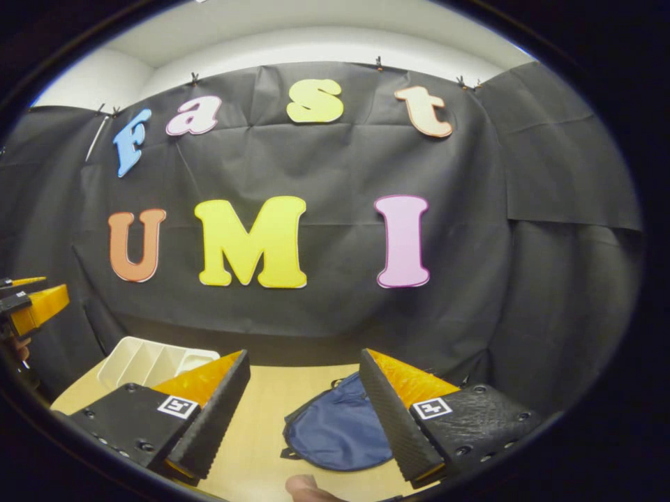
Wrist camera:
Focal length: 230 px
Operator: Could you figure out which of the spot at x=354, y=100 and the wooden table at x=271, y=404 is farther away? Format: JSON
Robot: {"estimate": "spot at x=354, y=100"}
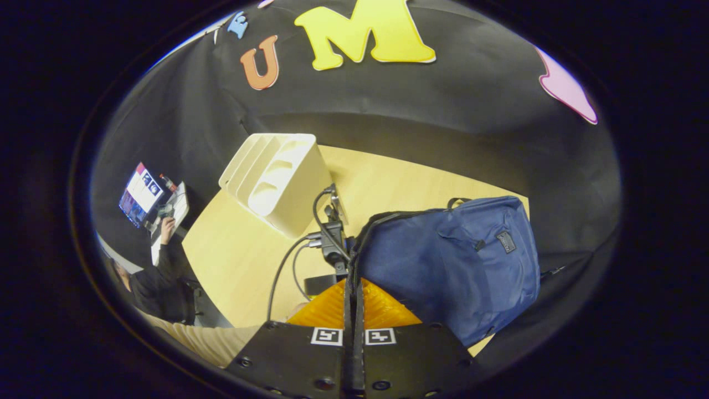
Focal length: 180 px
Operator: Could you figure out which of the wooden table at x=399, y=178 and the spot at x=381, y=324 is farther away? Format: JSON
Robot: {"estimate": "wooden table at x=399, y=178"}
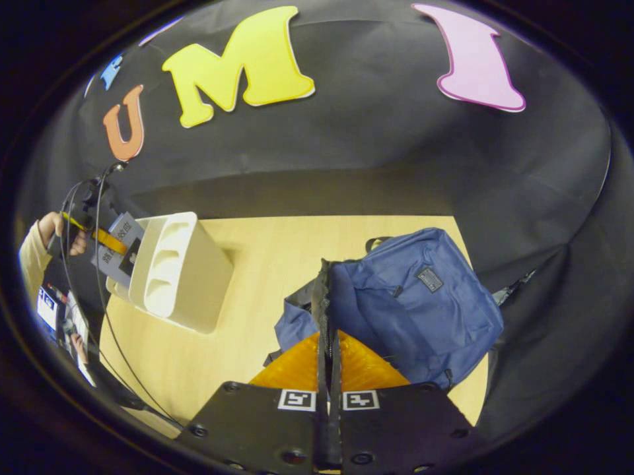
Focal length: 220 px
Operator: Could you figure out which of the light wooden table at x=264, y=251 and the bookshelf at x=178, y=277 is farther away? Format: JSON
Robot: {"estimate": "light wooden table"}
